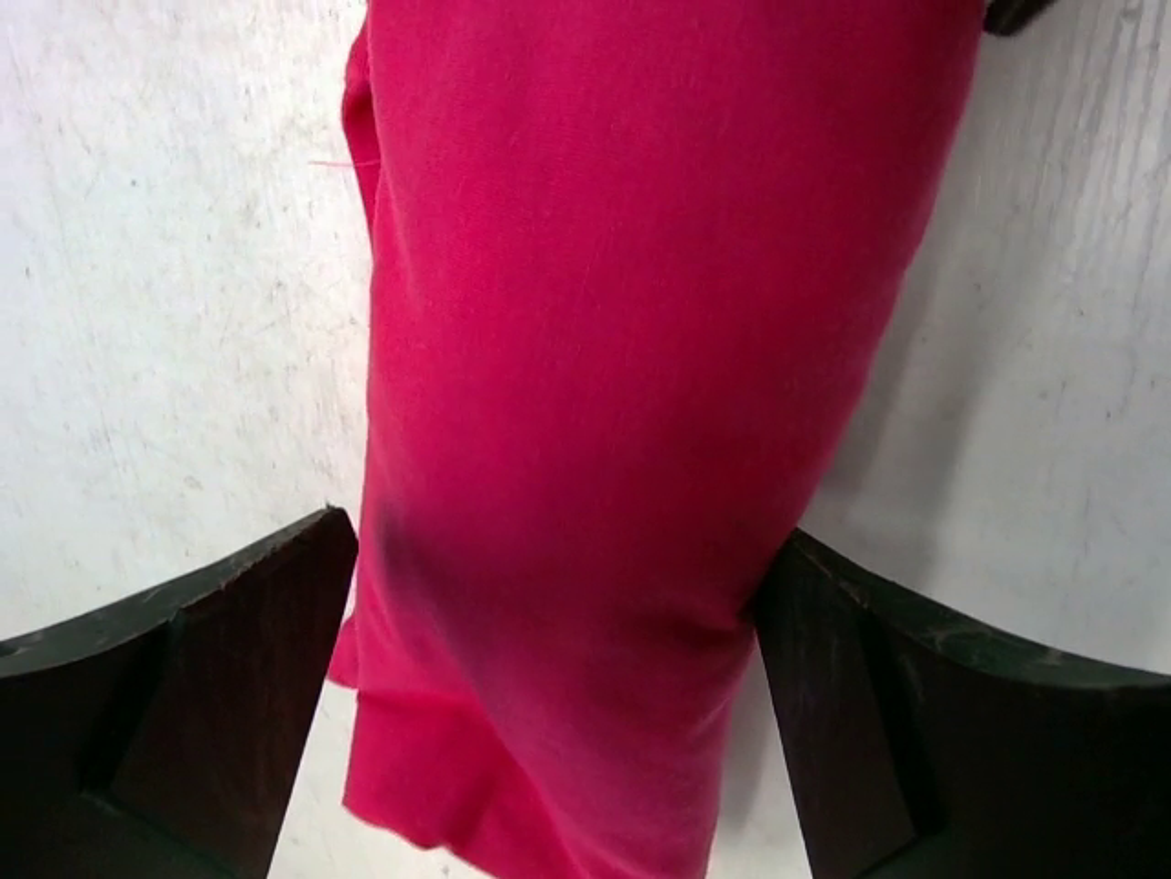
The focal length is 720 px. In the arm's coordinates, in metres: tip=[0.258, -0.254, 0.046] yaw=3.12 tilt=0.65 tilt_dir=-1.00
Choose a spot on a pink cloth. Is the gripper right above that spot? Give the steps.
Pink cloth: at (648, 211)
Going straight down, the gripper lands at: (545, 527)
Error right in the image ≈ 0.027 m
Error up in the image ≈ 0.064 m
Image right, in the arm's axes = (cos(yaw), sin(yaw)) = (cos(3.12), sin(3.12)) = (-1.000, 0.022)
Image up, in the arm's axes = (-sin(yaw), cos(yaw)) = (-0.022, -1.000)
Move = error right × image right + error up × image up = 0.027 × (-1.000, 0.022) + 0.064 × (-0.022, -1.000) = (-0.028, -0.063) m
New position = tip + move = (0.258, -0.254) + (-0.028, -0.063) = (0.230, -0.317) m
Distance to move = √((-0.028)² + (-0.063)²) = 0.069 m
Lined up (within 0.02 m)? 0.069 ≥ 0.02, so no
